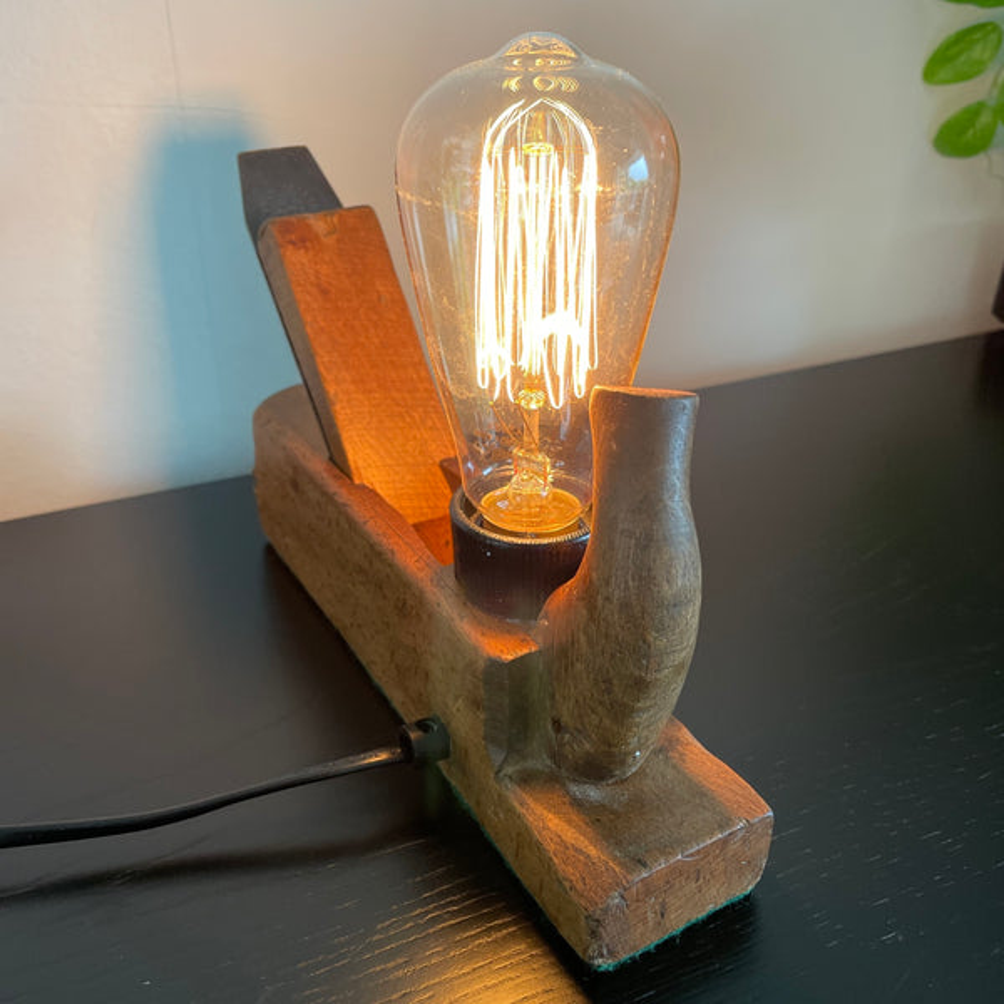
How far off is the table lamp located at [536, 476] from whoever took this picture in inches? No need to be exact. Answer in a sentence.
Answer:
From where the picture was taken, the table lamp located at [536, 476] is about 15 inches away.
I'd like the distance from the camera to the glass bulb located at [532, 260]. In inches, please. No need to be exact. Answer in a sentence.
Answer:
The image puts the glass bulb located at [532, 260] at a depth of 14 inches.
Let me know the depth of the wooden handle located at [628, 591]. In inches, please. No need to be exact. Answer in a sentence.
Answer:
The depth of the wooden handle located at [628, 591] is 13 inches.
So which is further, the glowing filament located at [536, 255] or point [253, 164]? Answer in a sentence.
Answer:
Of the pair the glowing filament located at [536, 255] and point [253, 164], the one farther out is point [253, 164].
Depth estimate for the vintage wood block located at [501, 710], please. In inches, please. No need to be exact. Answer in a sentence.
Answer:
Measured from the camera, the vintage wood block located at [501, 710] is 14 inches away.
